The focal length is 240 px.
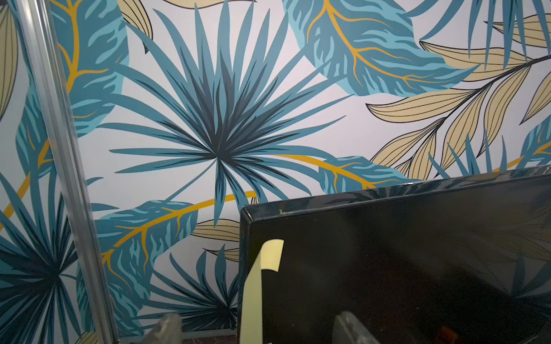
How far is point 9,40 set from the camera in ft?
1.160

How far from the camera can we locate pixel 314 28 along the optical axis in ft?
1.690

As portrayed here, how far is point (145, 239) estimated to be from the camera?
55.1 centimetres

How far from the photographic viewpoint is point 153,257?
0.567 meters

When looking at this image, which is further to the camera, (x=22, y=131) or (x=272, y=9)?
(x=272, y=9)

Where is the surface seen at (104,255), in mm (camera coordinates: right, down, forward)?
(-417, 190, 540)

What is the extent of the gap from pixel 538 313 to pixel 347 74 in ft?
1.672

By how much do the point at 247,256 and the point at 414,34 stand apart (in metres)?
0.619

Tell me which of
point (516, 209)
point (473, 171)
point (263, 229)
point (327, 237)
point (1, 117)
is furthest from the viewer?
point (473, 171)

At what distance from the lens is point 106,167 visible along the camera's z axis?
0.492m

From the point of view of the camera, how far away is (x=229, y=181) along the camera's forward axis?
1.832 feet

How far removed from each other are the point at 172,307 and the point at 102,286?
0.600 ft

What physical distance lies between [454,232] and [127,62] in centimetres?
55.9

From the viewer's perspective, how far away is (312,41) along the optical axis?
52.1cm

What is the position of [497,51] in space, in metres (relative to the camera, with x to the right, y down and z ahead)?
(0.500, -0.255, 0.606)

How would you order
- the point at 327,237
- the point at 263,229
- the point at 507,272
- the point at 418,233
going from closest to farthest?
the point at 263,229, the point at 327,237, the point at 418,233, the point at 507,272

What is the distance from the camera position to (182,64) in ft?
1.566

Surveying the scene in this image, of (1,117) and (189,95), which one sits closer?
(1,117)

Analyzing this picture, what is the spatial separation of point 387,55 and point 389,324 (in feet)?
1.691

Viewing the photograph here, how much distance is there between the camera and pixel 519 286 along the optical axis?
0.327 metres

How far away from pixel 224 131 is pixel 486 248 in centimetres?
45.2

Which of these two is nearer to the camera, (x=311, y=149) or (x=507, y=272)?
(x=507, y=272)

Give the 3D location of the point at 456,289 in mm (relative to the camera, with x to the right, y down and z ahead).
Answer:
(186, 116, 260)
